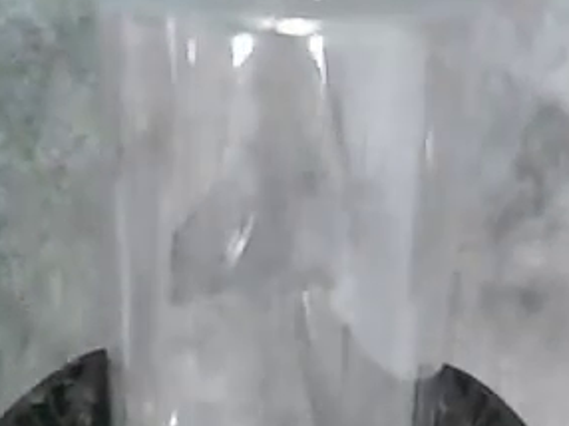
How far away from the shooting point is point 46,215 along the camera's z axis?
143 millimetres

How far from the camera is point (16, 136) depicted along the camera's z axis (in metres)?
0.14

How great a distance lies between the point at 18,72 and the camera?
133mm

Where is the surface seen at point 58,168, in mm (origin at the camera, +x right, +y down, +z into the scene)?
(-35, -7, 140)

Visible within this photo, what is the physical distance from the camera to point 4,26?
12.9 cm

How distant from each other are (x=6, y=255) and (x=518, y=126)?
0.275 ft

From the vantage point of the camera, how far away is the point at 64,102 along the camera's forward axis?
0.14m

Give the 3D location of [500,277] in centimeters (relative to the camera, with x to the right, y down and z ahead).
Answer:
(3.6, 1.1, 14.8)

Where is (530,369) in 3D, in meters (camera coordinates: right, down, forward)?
(0.043, 0.027, 0.157)

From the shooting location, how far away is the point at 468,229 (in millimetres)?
142

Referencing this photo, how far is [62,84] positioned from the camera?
0.13m

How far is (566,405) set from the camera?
0.525 feet

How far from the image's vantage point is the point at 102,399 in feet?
0.41
